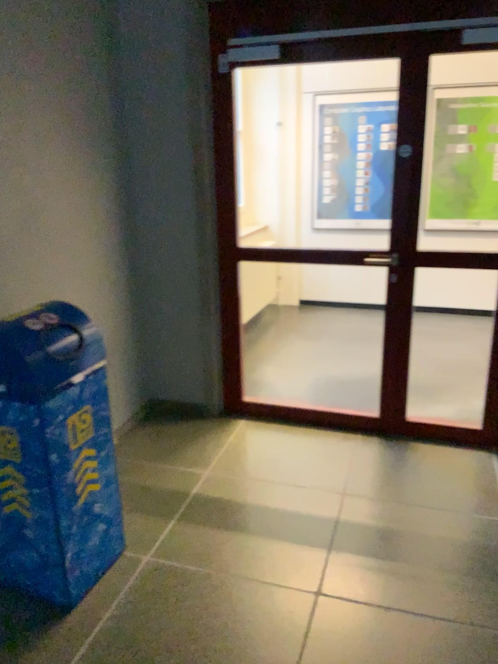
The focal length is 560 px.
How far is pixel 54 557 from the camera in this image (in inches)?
81.7

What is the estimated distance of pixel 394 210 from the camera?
297 cm

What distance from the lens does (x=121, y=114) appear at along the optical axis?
3.15 m

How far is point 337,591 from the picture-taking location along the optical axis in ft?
7.03

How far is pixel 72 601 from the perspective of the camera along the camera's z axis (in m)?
2.11

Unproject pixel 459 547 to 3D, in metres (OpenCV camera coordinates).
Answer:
(0.89, 0.94, 2.36)

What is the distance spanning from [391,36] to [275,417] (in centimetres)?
220

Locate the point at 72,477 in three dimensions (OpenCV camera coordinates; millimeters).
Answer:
(-632, 550, 2012)

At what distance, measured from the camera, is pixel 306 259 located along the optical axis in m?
3.31

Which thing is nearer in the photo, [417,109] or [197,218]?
[417,109]

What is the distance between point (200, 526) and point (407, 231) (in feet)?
5.98

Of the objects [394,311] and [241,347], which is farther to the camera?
[241,347]

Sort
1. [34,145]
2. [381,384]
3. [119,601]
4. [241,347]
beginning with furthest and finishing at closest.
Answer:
[241,347] > [381,384] > [34,145] > [119,601]

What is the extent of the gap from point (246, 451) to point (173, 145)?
5.91ft

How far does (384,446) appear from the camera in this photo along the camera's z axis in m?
3.18

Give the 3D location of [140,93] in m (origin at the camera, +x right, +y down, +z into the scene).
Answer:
(-0.60, -1.30, 3.13)

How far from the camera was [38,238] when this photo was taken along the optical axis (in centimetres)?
254

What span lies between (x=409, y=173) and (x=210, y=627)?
2.27 metres

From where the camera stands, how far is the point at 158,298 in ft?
11.5

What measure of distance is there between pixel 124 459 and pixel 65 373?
53.0 inches

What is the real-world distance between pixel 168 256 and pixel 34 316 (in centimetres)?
150

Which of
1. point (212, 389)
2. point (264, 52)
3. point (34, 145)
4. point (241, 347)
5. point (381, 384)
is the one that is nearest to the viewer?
point (34, 145)
